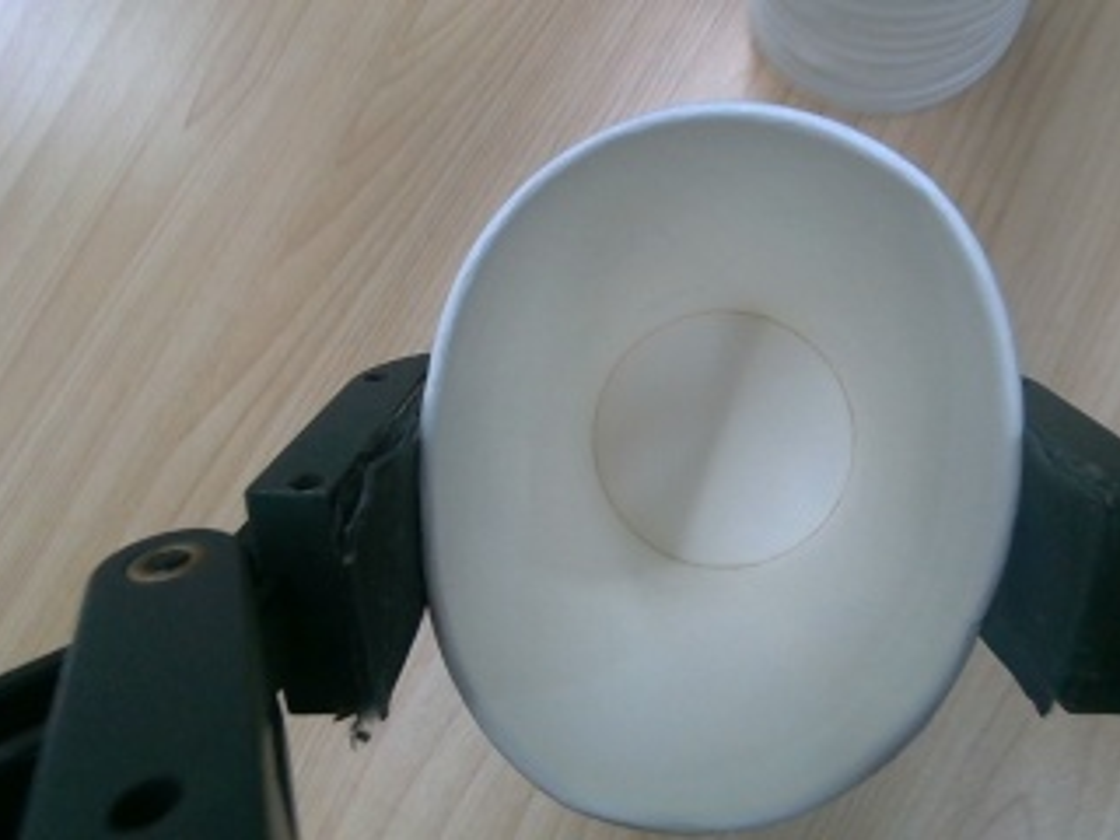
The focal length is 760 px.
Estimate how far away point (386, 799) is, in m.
0.191
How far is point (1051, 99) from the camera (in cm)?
19.5
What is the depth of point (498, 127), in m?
0.217
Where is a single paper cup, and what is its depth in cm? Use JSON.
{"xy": [719, 456], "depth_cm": 13.8}
